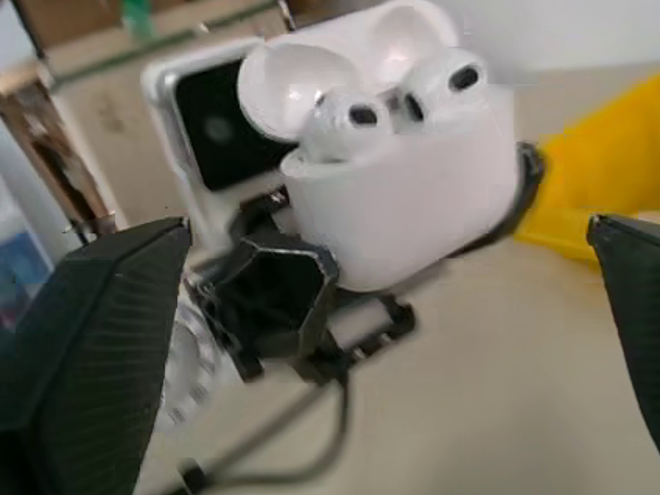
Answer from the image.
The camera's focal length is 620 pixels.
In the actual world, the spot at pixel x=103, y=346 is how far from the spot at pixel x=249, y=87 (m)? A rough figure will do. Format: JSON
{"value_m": 0.12}
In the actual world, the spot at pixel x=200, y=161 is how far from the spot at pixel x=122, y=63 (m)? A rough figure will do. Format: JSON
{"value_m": 0.84}
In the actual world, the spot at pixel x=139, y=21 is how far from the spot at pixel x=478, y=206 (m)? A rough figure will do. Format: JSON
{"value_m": 0.92}
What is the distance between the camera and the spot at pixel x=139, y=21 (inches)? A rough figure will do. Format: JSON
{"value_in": 37}
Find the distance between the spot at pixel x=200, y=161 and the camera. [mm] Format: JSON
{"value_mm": 190}
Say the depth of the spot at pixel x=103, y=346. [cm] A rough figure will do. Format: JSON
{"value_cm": 7}
